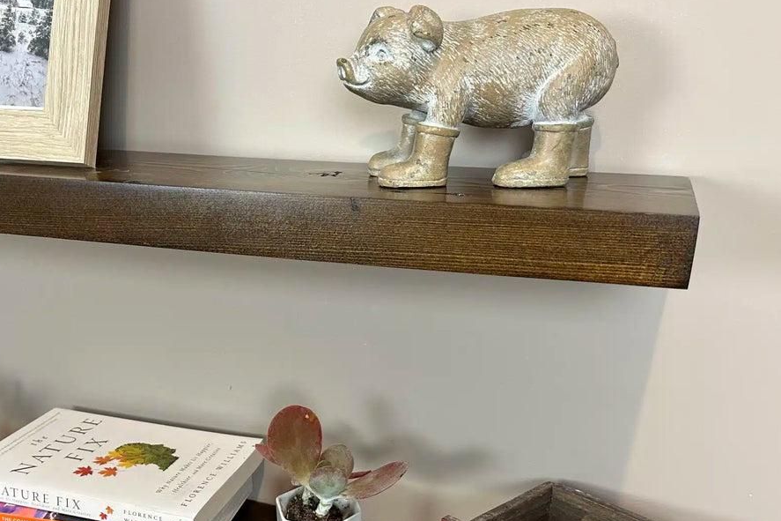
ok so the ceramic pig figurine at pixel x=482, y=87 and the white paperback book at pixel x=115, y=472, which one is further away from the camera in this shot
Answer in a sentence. The white paperback book is further.
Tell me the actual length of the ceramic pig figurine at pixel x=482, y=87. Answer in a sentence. It's about 17.4cm long.
